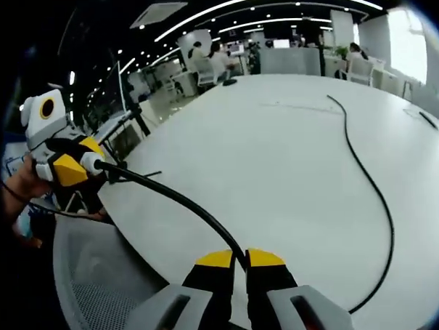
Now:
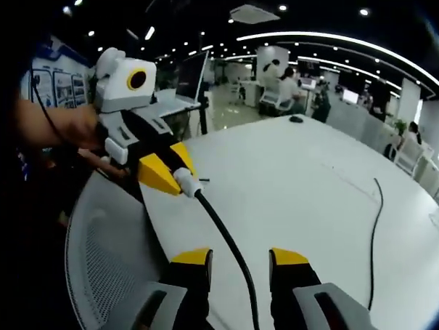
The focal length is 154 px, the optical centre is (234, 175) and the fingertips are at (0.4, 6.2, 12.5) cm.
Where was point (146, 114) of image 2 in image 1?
[64, 133]
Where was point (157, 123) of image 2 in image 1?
[71, 135]
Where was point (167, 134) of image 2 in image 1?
[79, 137]
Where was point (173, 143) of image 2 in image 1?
[83, 139]
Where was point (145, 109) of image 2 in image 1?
[63, 130]
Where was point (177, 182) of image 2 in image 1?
[82, 165]
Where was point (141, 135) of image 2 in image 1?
[58, 148]
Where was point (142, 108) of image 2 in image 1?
[61, 131]
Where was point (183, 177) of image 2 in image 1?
[86, 159]
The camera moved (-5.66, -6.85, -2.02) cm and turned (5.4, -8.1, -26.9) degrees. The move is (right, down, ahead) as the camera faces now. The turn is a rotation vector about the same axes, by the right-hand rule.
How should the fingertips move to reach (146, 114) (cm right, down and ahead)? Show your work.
In image 1: (64, 133)
Lens distortion: too large to triangulate
Estimated depth ≈ 15.3 cm
Right of the camera ≈ -10.6 cm
Down from the camera ≈ -7.3 cm
From the fingertips = (right, down, depth) − fingertips = (-10.6, -7.3, 15.3) − (0.4, 6.2, 12.5) = (-11.0, -13.5, 2.8) cm
Between the fingers? no
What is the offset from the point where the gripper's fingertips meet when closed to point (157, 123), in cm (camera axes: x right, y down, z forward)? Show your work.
In image 1: (71, 135)
Lens distortion: too large to triangulate
Estimated depth ≈ 15.5 cm
Right of the camera ≈ -9.0 cm
Down from the camera ≈ -6.0 cm
From the fingertips = (right, down, depth) − fingertips = (-9.0, -6.0, 15.5) − (0.4, 6.2, 12.5) = (-9.4, -12.2, 3.0) cm
Between the fingers? no
